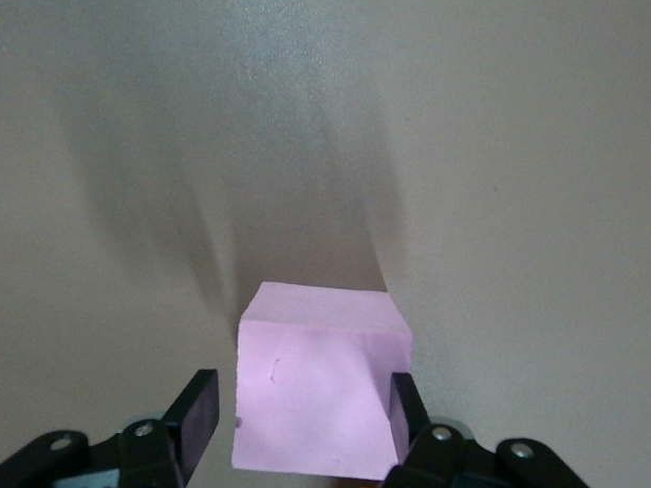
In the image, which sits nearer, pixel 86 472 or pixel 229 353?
pixel 86 472

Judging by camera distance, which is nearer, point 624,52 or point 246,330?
point 246,330

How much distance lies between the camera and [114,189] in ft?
0.644

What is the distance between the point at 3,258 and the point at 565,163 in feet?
0.917

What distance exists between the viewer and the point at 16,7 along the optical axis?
0.183 metres

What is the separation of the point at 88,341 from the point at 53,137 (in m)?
0.101

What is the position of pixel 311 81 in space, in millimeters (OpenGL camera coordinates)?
(-7, 75, -191)

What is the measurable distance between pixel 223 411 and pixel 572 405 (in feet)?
0.613

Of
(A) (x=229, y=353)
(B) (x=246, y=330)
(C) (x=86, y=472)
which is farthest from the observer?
(A) (x=229, y=353)

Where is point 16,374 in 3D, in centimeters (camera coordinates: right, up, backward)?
(-15.8, -6.7, -20.9)

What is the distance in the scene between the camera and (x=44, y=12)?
183mm

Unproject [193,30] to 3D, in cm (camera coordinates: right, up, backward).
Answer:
(-5.9, 9.7, -18.5)

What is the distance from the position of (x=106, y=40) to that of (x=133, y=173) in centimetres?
6.0

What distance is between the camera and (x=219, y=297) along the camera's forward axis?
0.672 feet

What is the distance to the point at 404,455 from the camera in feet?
0.398

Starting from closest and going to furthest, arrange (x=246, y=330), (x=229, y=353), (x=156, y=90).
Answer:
(x=246, y=330), (x=156, y=90), (x=229, y=353)

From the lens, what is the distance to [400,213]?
20.1cm

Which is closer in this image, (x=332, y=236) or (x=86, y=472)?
(x=86, y=472)

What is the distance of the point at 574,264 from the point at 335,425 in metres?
0.147

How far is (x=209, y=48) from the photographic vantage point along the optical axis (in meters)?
0.186

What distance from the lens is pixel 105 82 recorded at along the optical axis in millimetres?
188

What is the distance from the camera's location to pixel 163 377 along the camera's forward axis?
21.1 centimetres

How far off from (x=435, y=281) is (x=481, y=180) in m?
0.055
